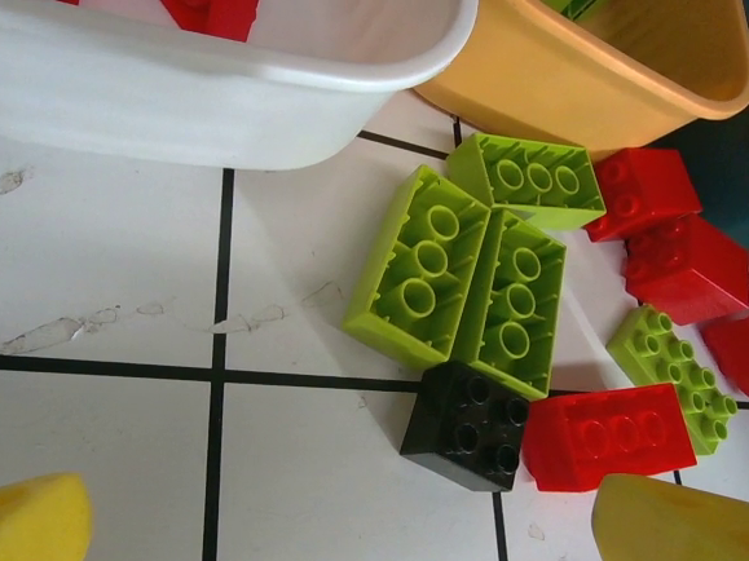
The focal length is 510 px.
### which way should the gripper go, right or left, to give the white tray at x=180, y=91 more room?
right

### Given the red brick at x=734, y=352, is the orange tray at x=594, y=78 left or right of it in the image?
left

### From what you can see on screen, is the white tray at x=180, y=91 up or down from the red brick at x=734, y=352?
up

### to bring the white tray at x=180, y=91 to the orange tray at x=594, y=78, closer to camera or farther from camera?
farther

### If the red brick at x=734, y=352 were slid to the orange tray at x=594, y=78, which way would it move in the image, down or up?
up

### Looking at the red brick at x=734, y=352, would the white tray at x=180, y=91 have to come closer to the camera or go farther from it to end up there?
farther

